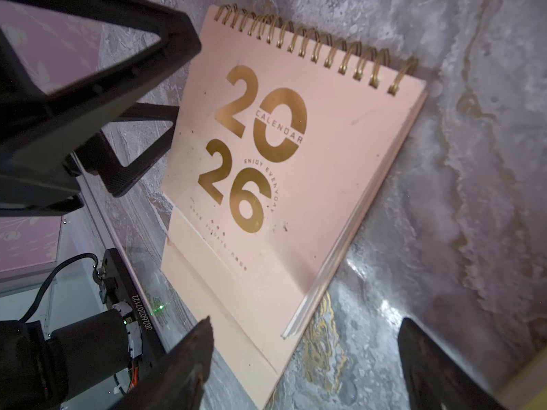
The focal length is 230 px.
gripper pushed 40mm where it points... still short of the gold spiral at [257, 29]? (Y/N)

Y.

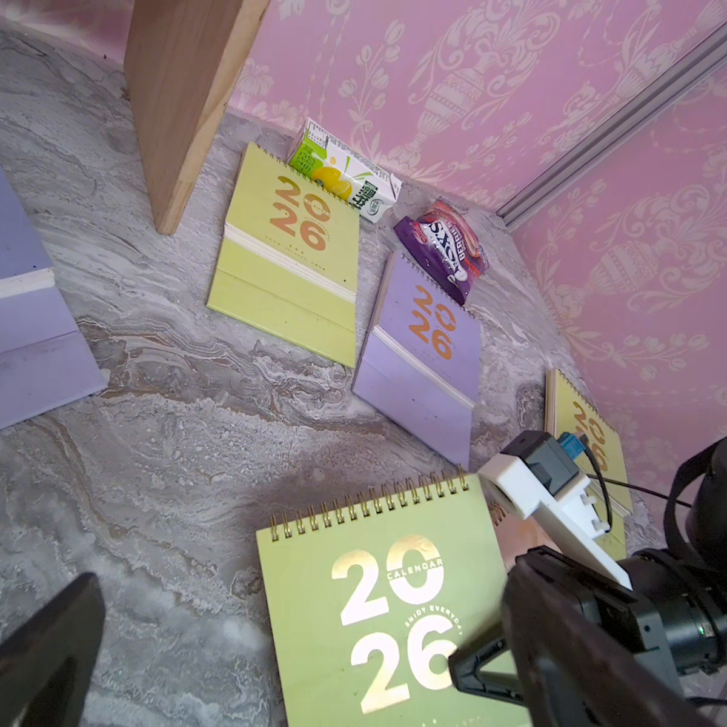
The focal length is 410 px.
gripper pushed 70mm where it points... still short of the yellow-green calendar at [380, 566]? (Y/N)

Y.

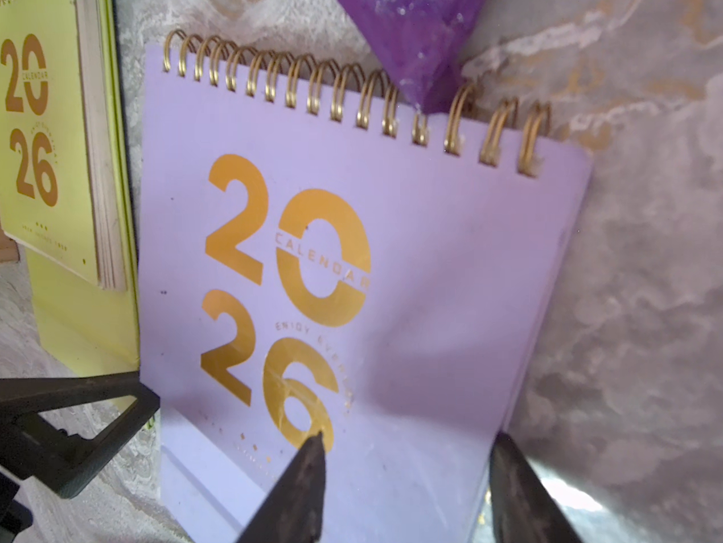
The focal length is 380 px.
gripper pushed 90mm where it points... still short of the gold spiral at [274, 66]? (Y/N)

N.

